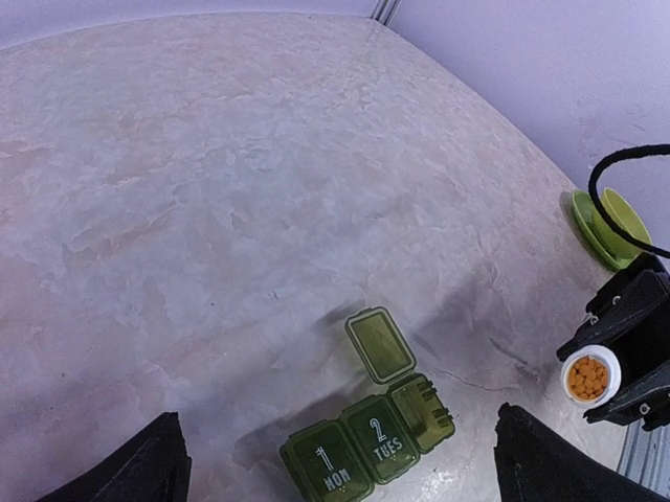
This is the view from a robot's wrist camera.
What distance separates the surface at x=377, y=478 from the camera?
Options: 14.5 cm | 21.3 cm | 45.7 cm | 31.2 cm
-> 14.5 cm
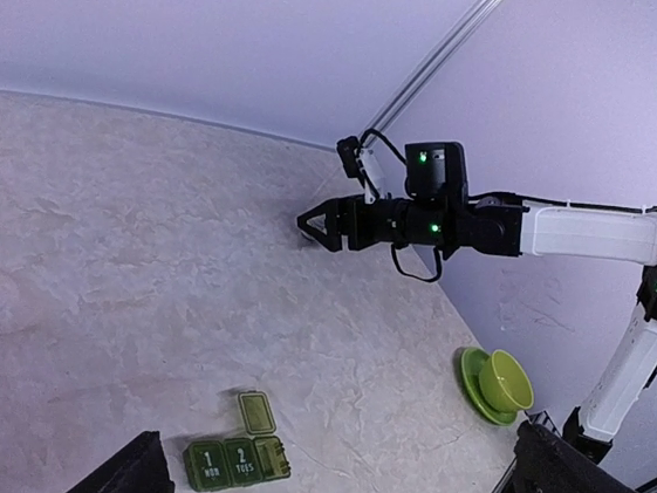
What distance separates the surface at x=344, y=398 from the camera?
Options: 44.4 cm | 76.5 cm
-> 44.4 cm
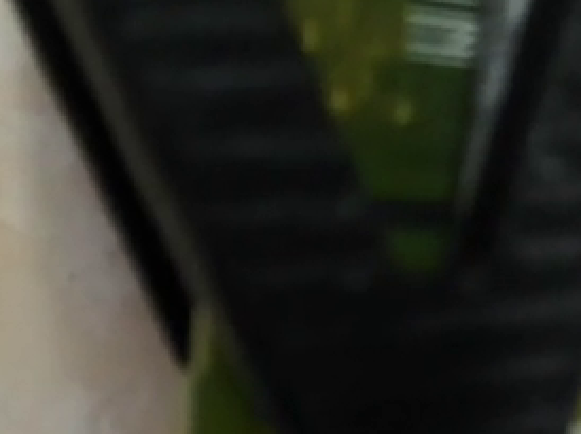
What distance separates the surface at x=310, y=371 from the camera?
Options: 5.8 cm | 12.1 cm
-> 5.8 cm
